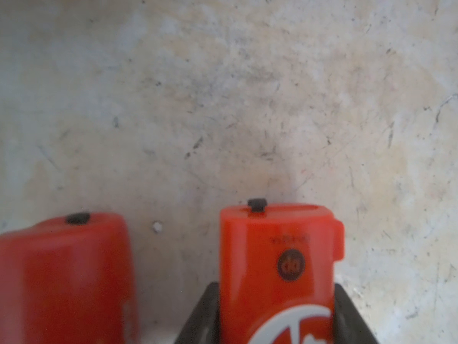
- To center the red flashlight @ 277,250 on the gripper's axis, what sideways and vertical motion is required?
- right by 0.1 inches, up by 1.4 inches
